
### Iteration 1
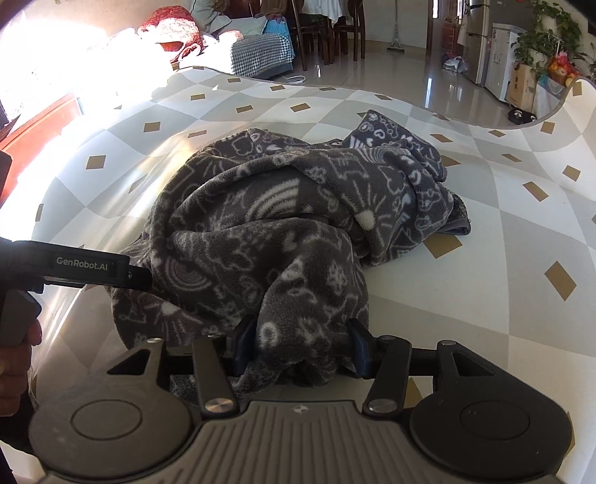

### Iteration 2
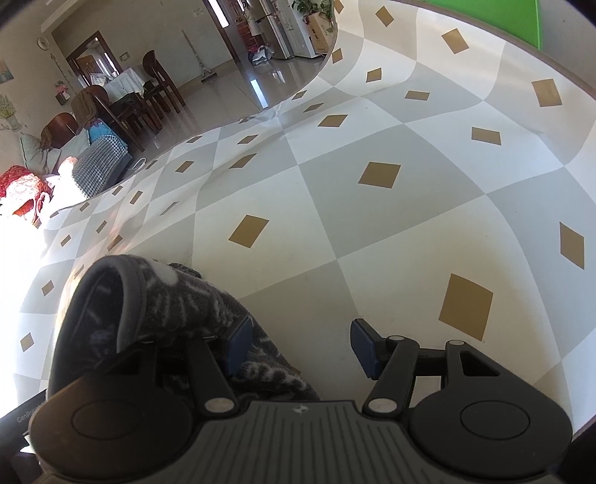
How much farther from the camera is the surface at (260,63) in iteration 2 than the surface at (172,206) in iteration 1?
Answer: 2641 millimetres
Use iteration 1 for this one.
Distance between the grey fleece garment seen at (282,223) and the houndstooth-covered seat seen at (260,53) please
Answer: 1819 millimetres
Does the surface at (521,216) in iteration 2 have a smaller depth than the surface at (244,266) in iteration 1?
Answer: No
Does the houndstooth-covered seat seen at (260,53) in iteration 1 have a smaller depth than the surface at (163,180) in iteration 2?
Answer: No
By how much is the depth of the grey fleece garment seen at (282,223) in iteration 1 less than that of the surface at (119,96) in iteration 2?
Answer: 1659 millimetres
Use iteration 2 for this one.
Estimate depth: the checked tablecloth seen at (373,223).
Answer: 270 millimetres
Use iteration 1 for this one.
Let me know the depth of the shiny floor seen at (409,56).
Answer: 2919 millimetres
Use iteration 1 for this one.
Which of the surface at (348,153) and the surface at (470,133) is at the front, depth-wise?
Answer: The surface at (348,153)
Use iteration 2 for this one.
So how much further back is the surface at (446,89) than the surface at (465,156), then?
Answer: 109 millimetres
